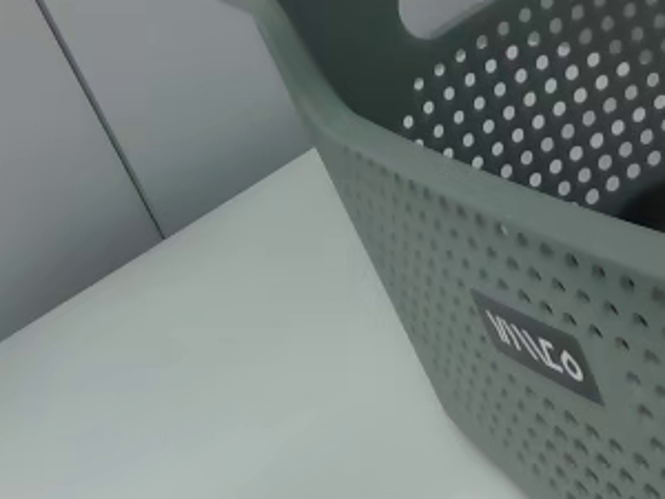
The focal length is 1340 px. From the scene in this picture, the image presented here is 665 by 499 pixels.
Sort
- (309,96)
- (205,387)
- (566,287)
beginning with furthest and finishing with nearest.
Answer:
(205,387)
(309,96)
(566,287)

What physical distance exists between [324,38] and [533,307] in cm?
18.8

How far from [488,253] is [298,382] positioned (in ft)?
0.836

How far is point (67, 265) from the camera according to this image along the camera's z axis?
84.7 centimetres

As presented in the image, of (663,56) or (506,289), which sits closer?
(506,289)

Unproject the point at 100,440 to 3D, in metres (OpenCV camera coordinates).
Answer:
(-0.111, 0.091, 0.635)

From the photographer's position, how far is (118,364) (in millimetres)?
695

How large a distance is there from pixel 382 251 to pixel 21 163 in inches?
16.35

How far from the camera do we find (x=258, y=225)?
0.774 meters

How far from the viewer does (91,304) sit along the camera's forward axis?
2.543 feet

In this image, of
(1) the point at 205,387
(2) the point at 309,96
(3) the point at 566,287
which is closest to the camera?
(3) the point at 566,287

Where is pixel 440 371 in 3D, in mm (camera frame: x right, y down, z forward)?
(39, 44, 488)

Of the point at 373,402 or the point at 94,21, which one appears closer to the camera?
the point at 373,402

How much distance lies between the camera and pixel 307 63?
1.408 feet

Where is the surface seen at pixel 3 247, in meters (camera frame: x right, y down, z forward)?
(-0.205, -0.002, 0.830)

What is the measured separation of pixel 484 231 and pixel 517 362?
0.172 feet

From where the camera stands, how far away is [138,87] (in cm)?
83.6

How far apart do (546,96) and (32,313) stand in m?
0.412

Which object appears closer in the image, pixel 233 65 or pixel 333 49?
pixel 333 49

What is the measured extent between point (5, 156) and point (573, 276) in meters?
0.561

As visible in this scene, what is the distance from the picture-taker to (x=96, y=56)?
822 mm

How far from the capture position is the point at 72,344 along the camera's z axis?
74.1cm

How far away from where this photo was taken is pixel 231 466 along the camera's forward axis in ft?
1.866
